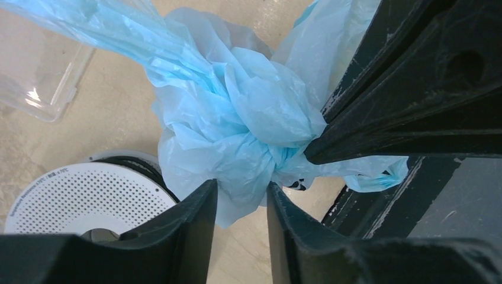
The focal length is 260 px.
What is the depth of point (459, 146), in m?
0.092
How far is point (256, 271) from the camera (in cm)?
35.5
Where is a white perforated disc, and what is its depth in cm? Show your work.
Pixel: (87, 196)
Opposite edges: (16, 199), (170, 197)
Size in pixels = √((170 − 16)² + (199 − 197)²) = 154 px
Real size ≈ 15.4 cm
Distance = focal length × real size / size in pixels = 260 × 15.4 / 154 = 26.0 cm
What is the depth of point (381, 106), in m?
0.077
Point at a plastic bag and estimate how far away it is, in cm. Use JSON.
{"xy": [241, 96], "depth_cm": 11.5}
